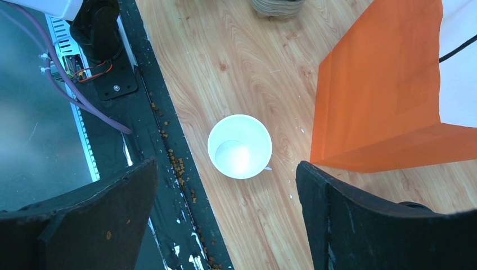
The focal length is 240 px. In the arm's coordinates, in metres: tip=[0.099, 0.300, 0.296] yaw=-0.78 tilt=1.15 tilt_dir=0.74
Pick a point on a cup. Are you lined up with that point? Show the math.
Cup: at (239, 143)
Going straight down, the gripper lands at: (213, 187)
Offset right in the picture ≈ 0.044 m
Offset up in the picture ≈ 0.078 m
Picture right, in the arm's axes = (cos(yaw), sin(yaw)) = (cos(-0.78), sin(-0.78)) = (0.711, -0.703)
Picture up, in the arm's axes = (-sin(yaw), cos(yaw)) = (0.703, 0.711)
Move = offset right × picture right + offset up × picture up = 0.044 × (0.711, -0.703) + 0.078 × (0.703, 0.711) = (0.086, 0.025) m
Target = tip + move = (0.099, 0.300) + (0.086, 0.025) = (0.185, 0.325) m
Length of the move = √(0.086² + 0.025²) = 0.090 m
Lined up (within 0.02 m)? 0.090 ≥ 0.02, so no
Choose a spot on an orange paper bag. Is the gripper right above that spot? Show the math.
Orange paper bag: at (396, 109)
Going straight down, the gripper lands at: (213, 187)
Offset right in the picture ≈ 0.181 m
Offset up in the picture ≈ 0.068 m
Picture right, in the arm's axes = (cos(yaw), sin(yaw)) = (cos(-0.78), sin(-0.78)) = (0.711, -0.703)
Picture up, in the arm's axes = (-sin(yaw), cos(yaw)) = (0.703, 0.711)
Move = offset right × picture right + offset up × picture up = 0.181 × (0.711, -0.703) + 0.068 × (0.703, 0.711) = (0.176, -0.079) m
Target = tip + move = (0.099, 0.300) + (0.176, -0.079) = (0.275, 0.221) m
Length of the move = √(0.176² + (-0.079)²) = 0.193 m
Lined up (within 0.02 m)? 0.193 ≥ 0.02, so no
